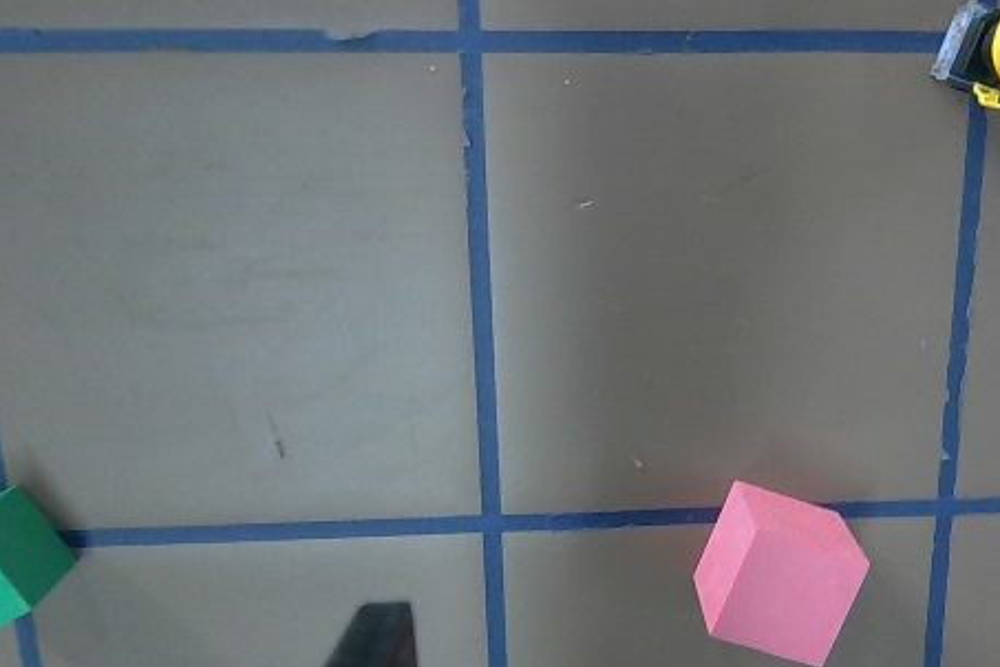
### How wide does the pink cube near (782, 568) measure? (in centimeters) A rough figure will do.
8 cm

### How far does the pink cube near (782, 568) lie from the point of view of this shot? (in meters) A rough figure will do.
0.48 m

